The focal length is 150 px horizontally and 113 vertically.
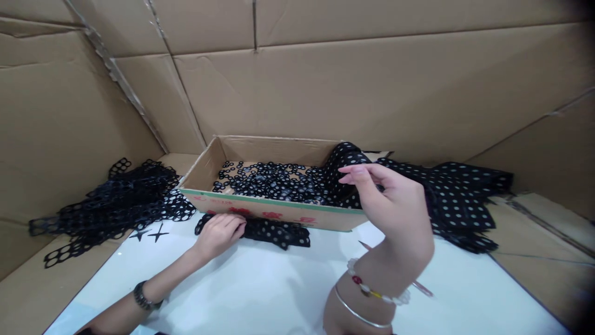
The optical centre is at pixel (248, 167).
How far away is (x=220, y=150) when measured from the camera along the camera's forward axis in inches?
21.37

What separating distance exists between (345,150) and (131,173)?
2.310 feet

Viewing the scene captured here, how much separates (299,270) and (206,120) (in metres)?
0.600

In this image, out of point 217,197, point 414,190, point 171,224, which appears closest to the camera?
point 414,190

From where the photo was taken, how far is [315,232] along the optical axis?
36.8 centimetres

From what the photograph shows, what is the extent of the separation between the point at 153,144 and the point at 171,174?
0.628ft

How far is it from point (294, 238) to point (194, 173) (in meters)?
0.323

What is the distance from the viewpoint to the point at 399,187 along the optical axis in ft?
0.499

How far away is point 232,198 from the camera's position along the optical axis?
0.295 meters

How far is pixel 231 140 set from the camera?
1.660 feet

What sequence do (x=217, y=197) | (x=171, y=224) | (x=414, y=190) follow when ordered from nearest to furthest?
(x=414, y=190)
(x=217, y=197)
(x=171, y=224)

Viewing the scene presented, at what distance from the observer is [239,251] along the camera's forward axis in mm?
341

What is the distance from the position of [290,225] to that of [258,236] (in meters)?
0.088

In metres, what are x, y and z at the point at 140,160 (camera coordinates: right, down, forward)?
(-0.423, -0.036, 0.577)

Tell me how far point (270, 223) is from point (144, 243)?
1.070 ft

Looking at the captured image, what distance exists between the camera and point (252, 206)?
31.9 centimetres

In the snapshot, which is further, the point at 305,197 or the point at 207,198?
the point at 305,197

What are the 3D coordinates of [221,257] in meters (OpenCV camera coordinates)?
(-0.060, 0.277, 0.337)

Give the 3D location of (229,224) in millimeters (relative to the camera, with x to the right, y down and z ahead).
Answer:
(-36, 153, 293)

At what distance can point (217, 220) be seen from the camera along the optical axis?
0.307 m

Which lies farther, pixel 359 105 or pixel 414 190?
pixel 359 105

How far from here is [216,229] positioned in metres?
0.284
